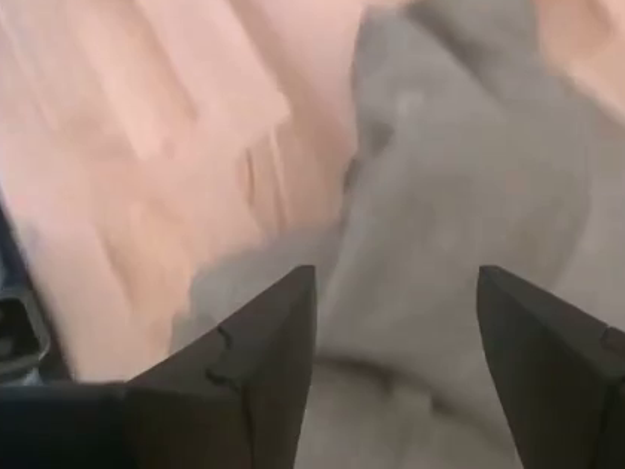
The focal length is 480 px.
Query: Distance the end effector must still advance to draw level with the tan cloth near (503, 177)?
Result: About 5.5 centimetres.
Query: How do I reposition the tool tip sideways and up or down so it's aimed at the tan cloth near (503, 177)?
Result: Right by 3.7 centimetres, up by 0.8 centimetres.
